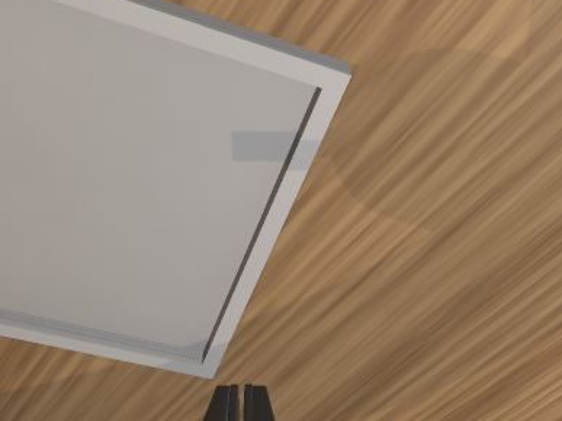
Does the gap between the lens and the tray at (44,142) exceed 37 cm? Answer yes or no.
no
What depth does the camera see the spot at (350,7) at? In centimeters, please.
Somewhere near 19.3 cm.
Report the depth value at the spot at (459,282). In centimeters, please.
About 27.0 cm from the camera.
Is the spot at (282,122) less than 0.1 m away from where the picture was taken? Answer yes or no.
no
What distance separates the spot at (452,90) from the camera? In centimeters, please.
21.2 cm.
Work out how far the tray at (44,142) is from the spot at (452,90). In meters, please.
Approximately 0.151 m.
